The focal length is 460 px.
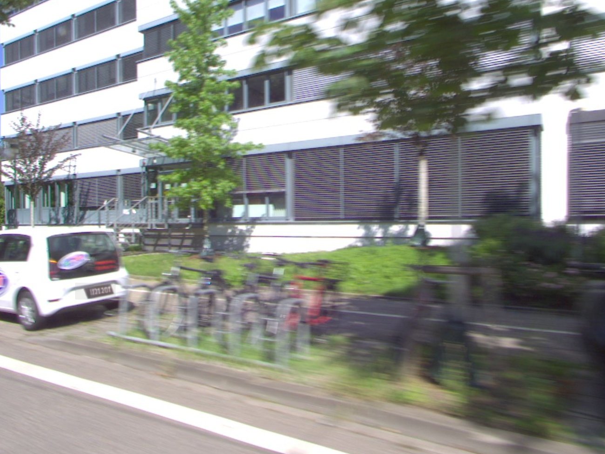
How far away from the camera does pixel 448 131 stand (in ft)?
13.7

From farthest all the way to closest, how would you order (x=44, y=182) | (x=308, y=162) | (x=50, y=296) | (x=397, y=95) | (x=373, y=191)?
(x=44, y=182) > (x=308, y=162) > (x=373, y=191) > (x=50, y=296) > (x=397, y=95)

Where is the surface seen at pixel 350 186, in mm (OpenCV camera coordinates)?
(1713, -1376, 16389)

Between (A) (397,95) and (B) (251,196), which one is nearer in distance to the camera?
(A) (397,95)

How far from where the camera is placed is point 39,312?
6.59 metres

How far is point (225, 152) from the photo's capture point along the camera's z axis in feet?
51.0

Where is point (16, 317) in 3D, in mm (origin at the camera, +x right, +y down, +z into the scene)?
(-4773, 1444, 7550)

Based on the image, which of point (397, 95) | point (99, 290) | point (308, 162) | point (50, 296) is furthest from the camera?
point (308, 162)

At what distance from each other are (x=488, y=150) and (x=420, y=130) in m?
9.90

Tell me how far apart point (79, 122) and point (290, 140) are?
1619cm

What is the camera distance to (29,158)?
79.2 feet

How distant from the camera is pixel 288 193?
1749 centimetres

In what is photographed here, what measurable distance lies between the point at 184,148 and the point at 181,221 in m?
5.53

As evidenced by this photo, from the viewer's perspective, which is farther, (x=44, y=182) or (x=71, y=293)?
(x=44, y=182)

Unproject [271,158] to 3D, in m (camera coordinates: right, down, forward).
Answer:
(-1.26, -2.63, 18.21)

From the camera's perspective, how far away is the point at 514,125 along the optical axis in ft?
43.6

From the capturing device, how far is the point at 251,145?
52.0ft

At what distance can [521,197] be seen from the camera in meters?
13.4

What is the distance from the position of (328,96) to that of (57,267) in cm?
508

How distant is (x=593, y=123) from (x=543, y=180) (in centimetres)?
214

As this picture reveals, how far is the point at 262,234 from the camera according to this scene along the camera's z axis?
59.2 ft

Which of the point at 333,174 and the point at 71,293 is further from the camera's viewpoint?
the point at 333,174

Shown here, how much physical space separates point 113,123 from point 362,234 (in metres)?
16.8
